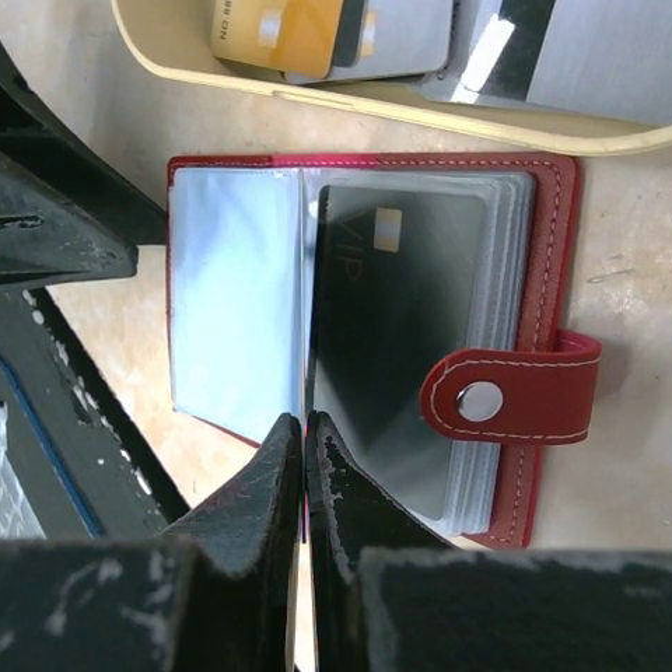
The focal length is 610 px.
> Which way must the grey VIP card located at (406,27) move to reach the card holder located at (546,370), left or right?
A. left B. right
B
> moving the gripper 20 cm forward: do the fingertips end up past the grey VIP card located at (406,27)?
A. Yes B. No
A
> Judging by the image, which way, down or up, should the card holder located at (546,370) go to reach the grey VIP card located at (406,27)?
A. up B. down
A
